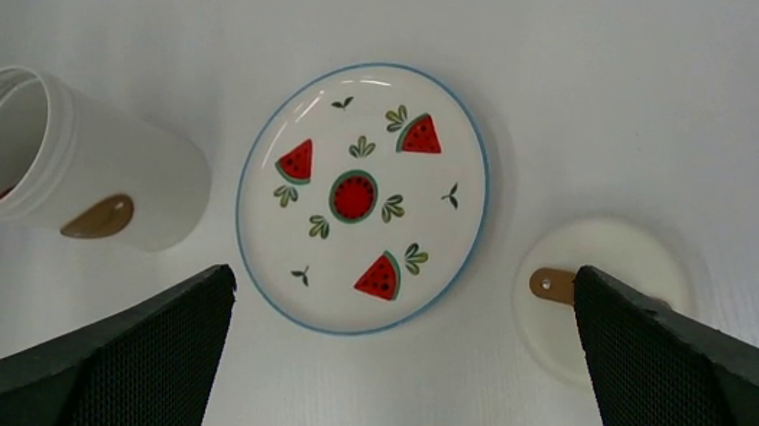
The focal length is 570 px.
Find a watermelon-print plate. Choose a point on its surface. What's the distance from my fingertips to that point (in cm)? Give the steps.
Where the fingertips would meet: at (399, 272), depth ≈ 14.9 cm
Watermelon-print plate: at (363, 189), depth ≈ 42.7 cm
Ahead = object depth − fingertip depth = 42.7 − 14.9 = 27.8 cm
Right of the fingertips ≈ -3.4 cm
Down from the fingertips ≈ -2.4 cm
Straight-line distance = √(ahead² + right² + down²) = √(27.8² + (-3.4)² + (-2.4)²) = 28.1 cm
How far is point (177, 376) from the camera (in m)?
0.113
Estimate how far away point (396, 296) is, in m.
0.395
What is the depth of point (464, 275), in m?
0.390
